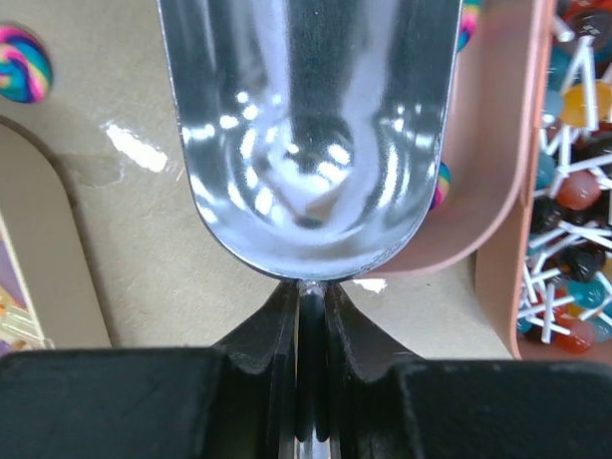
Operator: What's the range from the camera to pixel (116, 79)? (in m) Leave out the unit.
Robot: 0.153
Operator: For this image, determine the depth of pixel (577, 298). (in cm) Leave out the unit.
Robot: 15.7
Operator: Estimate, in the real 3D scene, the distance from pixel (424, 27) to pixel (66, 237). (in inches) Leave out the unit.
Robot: 6.0
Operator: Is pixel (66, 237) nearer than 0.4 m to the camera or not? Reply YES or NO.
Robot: YES
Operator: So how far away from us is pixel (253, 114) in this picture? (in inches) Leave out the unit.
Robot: 3.9
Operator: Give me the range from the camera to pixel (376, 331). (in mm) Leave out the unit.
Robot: 97
